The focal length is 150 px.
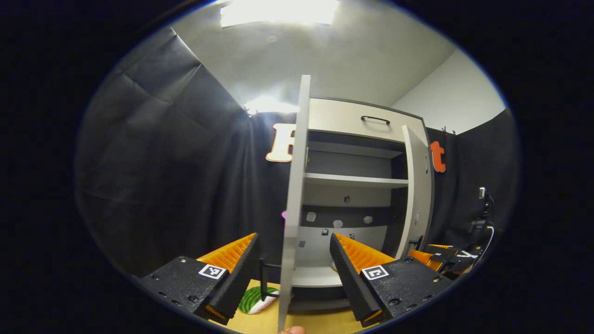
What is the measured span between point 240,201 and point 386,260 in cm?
80.3

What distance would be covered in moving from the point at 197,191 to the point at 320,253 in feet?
2.308

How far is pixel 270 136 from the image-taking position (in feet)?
2.780

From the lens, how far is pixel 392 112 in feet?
1.473

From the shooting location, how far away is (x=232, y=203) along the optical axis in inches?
29.06

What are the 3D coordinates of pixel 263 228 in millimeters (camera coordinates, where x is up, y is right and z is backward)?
(-358, -173, -713)

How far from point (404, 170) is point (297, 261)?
691mm

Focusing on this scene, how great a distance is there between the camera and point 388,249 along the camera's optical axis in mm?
509

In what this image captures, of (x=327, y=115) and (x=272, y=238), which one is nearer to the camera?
(x=327, y=115)

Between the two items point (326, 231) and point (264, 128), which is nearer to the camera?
point (326, 231)

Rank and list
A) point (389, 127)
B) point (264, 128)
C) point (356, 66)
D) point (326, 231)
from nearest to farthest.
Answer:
point (389, 127)
point (326, 231)
point (264, 128)
point (356, 66)

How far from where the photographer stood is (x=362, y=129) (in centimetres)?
43.5

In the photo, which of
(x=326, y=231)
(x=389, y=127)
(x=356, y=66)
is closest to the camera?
(x=389, y=127)

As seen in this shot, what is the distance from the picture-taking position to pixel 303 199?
26.16 inches

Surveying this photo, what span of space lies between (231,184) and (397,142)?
82.1 centimetres

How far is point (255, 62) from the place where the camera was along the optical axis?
126.1cm

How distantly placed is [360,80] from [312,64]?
72.2 cm

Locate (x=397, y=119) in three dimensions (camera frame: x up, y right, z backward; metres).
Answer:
(0.213, 0.383, -0.440)

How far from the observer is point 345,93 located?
1881mm

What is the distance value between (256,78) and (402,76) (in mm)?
2016

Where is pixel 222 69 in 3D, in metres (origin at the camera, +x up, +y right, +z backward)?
(1.452, -0.960, -1.312)

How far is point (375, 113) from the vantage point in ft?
1.474

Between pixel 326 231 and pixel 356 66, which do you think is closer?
pixel 326 231
